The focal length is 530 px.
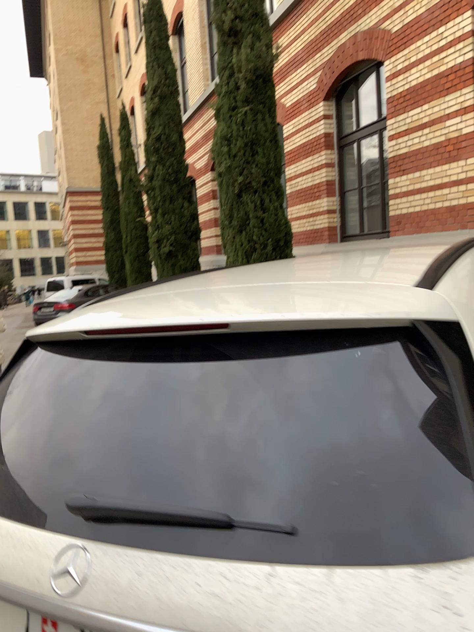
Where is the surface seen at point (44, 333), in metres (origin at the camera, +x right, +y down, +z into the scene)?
(-0.46, 0.06, 1.26)

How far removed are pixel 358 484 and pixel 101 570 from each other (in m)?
0.43

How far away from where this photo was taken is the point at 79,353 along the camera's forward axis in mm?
1229

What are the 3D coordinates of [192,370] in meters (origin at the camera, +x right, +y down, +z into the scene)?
(-0.08, 0.12, 1.01)

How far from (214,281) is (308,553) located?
81 centimetres

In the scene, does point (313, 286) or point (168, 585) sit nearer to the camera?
point (168, 585)

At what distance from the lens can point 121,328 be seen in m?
1.09

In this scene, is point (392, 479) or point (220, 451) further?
point (220, 451)

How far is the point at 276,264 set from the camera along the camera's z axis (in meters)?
1.58

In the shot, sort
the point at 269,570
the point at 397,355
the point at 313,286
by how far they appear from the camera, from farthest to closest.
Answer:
the point at 313,286 → the point at 397,355 → the point at 269,570

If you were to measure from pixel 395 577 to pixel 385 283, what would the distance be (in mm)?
586

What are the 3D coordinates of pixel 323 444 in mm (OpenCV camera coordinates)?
(138, 213, 830)

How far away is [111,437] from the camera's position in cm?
99

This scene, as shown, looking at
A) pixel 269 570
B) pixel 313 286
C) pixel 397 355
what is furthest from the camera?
pixel 313 286

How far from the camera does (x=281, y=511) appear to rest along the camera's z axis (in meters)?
0.78

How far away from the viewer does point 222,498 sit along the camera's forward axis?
0.82 metres

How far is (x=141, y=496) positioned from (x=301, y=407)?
304mm

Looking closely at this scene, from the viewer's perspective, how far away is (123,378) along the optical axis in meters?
1.08

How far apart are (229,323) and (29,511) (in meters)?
0.51

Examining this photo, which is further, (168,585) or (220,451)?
(220,451)

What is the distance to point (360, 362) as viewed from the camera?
912 millimetres

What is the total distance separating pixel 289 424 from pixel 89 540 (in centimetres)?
38

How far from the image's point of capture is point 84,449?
100 centimetres
